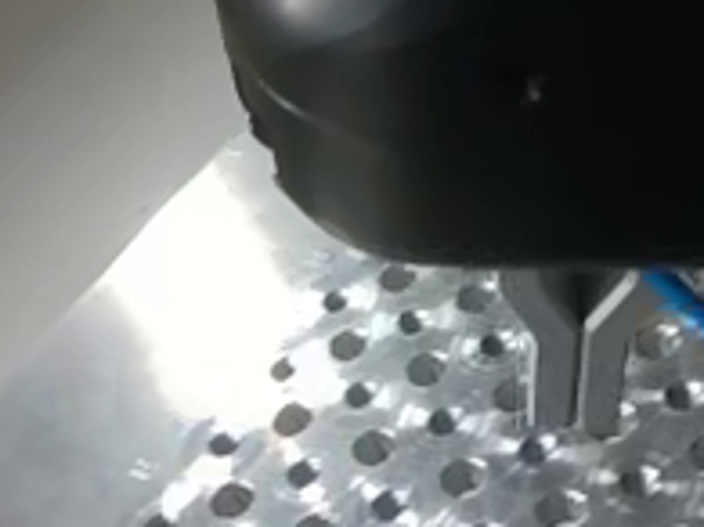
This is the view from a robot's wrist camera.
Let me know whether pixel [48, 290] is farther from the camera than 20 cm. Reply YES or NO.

YES

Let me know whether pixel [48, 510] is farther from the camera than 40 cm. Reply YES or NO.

NO

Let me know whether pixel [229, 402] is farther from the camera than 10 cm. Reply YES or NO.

YES

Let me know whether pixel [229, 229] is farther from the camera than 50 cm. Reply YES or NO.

NO

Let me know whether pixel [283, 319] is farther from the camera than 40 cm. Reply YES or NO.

NO

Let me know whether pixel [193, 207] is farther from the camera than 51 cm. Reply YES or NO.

NO

